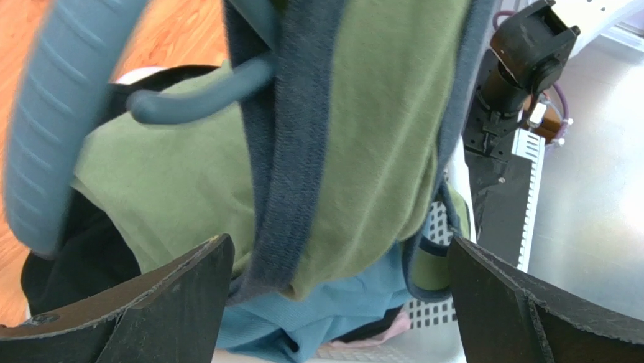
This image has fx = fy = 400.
pixel (29, 216) range from camera: 97 mm.
pixel (100, 37) ↔ pixel (29, 216) distance: 48 mm.
farther item, pixel (59, 115) vs pixel (272, 233): Pixel (272, 233).
